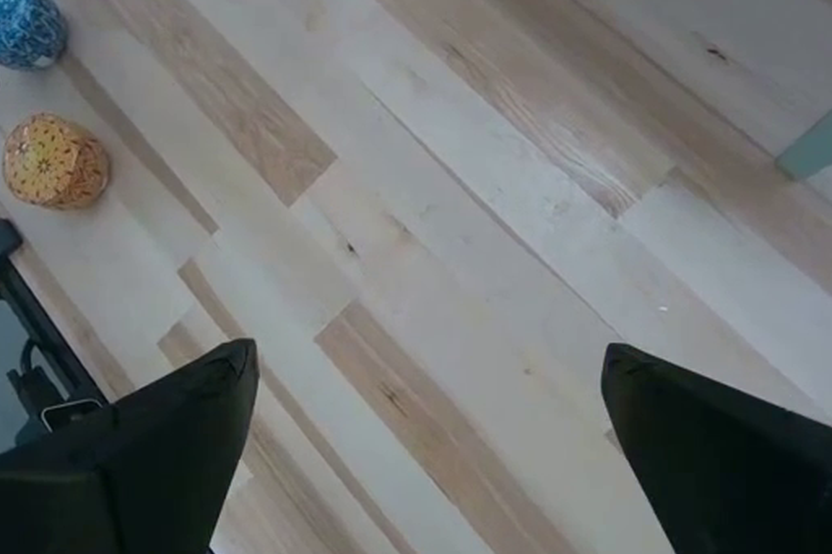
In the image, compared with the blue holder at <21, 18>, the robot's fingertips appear lower.
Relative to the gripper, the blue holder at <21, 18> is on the left.
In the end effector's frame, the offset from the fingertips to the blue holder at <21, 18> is 26.6 cm to the left, 9.5 cm up and 31.1 cm forward.
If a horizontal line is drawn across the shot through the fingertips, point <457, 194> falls above it.
